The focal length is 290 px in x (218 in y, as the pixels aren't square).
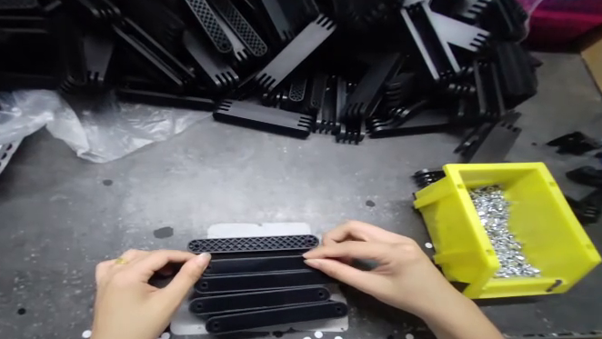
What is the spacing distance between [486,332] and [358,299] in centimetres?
10.9

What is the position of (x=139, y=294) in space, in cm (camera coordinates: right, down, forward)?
(-13.0, 13.1, 19.2)

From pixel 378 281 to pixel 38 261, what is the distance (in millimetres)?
342

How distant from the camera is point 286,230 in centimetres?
33.1

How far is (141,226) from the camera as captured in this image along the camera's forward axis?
29.2cm

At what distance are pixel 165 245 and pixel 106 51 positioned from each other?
320 mm

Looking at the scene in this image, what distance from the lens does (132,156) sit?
0.347 metres

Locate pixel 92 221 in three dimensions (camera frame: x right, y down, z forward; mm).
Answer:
(-235, 75, 281)

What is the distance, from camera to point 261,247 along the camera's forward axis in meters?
0.277

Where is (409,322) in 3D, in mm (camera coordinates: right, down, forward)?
(116, 217, 296)

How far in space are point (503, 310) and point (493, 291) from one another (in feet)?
0.223

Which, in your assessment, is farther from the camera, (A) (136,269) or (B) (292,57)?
(B) (292,57)

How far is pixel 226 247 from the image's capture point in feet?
0.882

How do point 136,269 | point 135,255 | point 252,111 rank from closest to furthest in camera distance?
point 136,269 < point 135,255 < point 252,111

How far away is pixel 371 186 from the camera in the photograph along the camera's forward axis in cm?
40.1

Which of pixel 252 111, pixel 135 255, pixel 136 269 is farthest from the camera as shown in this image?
pixel 252 111

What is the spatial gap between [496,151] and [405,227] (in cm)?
17.5

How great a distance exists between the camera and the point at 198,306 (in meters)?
0.225

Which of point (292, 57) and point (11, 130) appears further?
point (292, 57)

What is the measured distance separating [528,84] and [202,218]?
47.6 cm

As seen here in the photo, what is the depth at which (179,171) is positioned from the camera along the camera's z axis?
348mm

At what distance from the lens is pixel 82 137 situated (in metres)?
0.330
